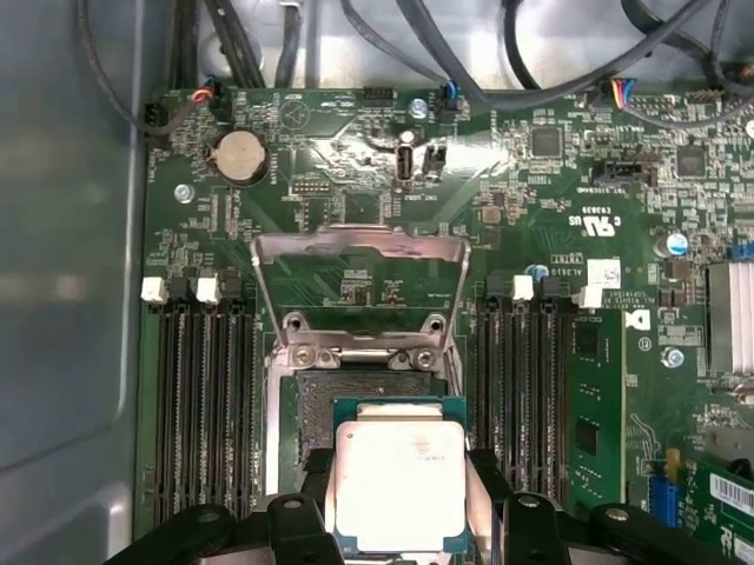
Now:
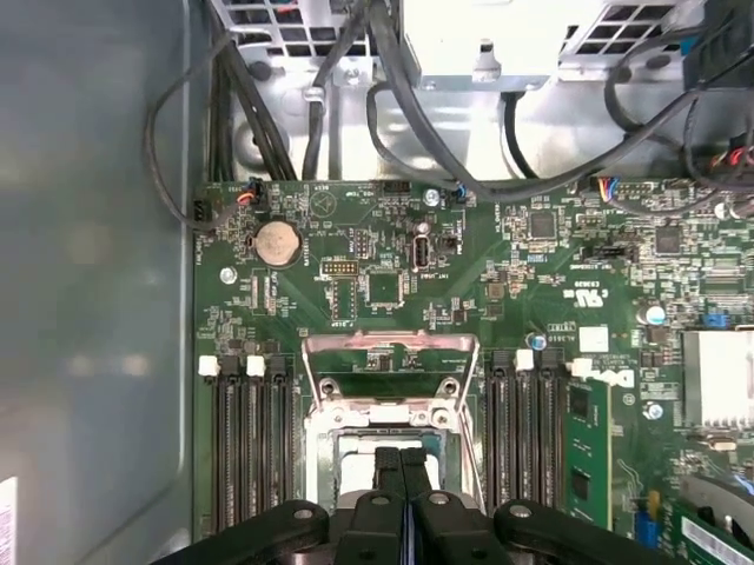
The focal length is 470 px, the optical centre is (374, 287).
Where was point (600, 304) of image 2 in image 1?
[611, 233]
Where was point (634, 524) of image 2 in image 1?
[649, 490]
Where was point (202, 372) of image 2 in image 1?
[145, 296]
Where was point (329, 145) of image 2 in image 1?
[305, 58]
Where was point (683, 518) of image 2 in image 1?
[712, 475]
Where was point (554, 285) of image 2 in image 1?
[558, 210]
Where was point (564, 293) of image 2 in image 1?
[570, 220]
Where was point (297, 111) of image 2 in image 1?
[272, 20]
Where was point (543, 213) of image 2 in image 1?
[547, 129]
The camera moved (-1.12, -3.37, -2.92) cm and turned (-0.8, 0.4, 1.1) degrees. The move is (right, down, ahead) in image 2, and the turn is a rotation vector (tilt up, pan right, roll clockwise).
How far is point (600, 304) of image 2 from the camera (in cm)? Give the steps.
Same point in image 1: (611, 233)
Lens distortion: small
Corrected for the turn = (611, 233) rotated by (0.8, -0.4, -1.1) degrees = (606, 222)
Shift in y = 222 − 304 = -82 px
Pixels from centre = 222 − 287 = -65 px
Depth = (focal length × move down − pixels from centre × move ahead) / shift = (470 × (-3.37) − (-65) × (-2.92)) / (-82) = (-1583.9 − 189.8) / (-82) = -1773.7 / (-82) = 21.6 cm
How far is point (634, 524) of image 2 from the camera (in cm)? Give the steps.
Same point in image 1: (649, 490)
Lens distortion: small
Corrected for the turn = (649, 490) rotated by (0.8, -0.4, -1.1) degrees = (647, 476)
Shift in y = 476 − 524 = -48 px
Pixels from centre = 476 − 287 = 189 px
Depth = (focal length × move down − pixels from centre × move ahead) / shift = (470 × (-3.37) − 189 × (-2.92)) / (-48) = (-1583.9 − (-551.88)) / (-48) = -1032.02 / (-48) = 21.5 cm
